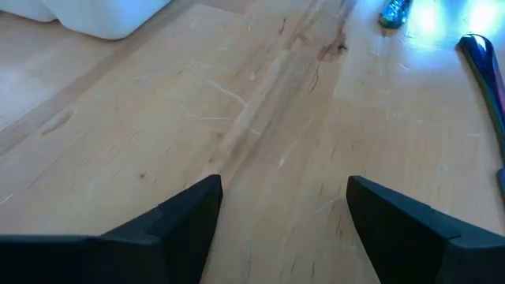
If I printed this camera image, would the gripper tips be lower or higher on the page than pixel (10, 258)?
Higher
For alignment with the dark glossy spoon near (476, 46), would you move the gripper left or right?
Right
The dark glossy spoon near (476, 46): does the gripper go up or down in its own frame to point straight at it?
Up
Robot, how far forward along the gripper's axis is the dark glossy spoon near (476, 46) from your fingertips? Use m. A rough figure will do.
Around 0.10m
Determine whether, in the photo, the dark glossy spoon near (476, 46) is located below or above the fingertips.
Above
